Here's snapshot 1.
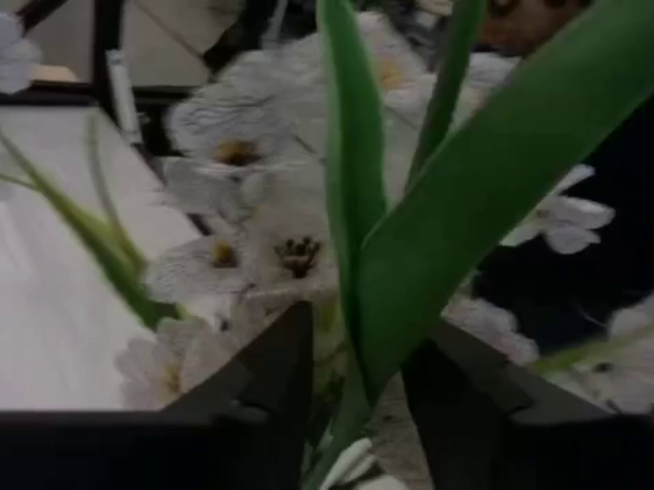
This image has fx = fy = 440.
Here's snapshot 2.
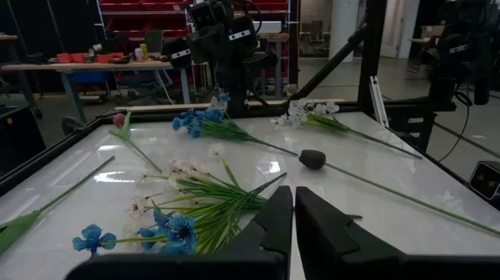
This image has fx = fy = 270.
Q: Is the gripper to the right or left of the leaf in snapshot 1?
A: left
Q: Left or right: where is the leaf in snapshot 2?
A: left
